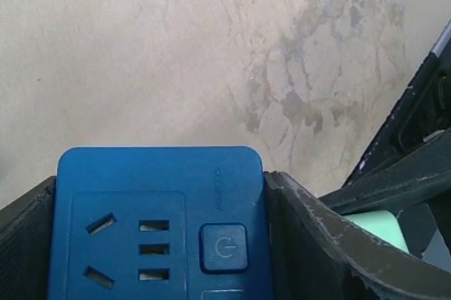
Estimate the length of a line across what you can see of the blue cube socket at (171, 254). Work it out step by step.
Actual size ~ 5.5 cm
Edge pixels: (51, 254), (268, 254)
Size in the image = 268 - 51 = 217 px
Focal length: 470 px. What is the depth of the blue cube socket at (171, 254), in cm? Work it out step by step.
Depth = focal length * actual size / size in the image = 470 * 5.5 / 217 = 11.9 cm
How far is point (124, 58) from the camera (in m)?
0.33
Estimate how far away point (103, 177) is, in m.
0.13
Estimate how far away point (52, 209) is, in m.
0.13
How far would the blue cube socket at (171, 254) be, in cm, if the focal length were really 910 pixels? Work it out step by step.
Depth = focal length * actual size / size in the image = 910 * 5.5 / 217 = 23.1 cm
